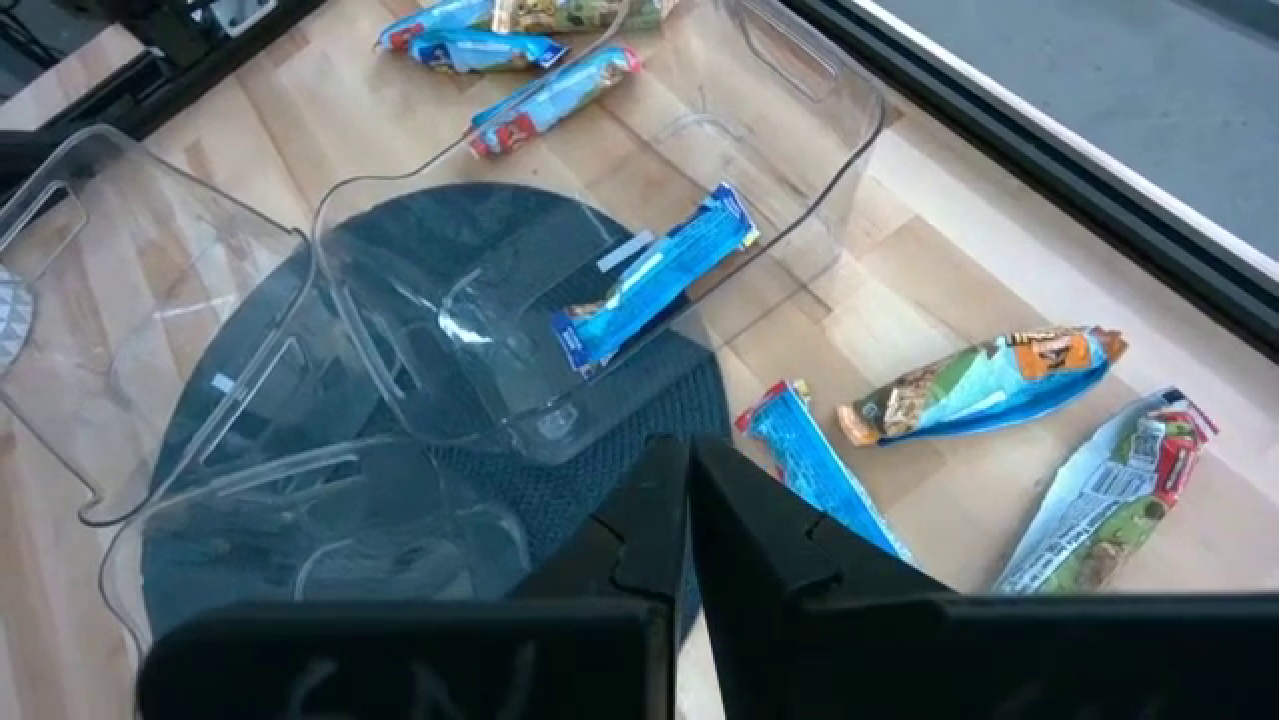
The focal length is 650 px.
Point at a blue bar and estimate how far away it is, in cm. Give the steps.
Position in the image: (660, 301)
Endpoints: (566, 351), (746, 209)
Size in pixels = sqrt((746 - 566)**2 + (351 - 209)**2) = 229 px
True size ~ 13.0 cm
Distance from the camera = focal length * true size / size in pixels = 650 * 13.0 / 229 = 36.9 cm
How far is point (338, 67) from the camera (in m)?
0.538
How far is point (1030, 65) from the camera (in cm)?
132.0
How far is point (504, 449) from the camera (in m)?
0.374
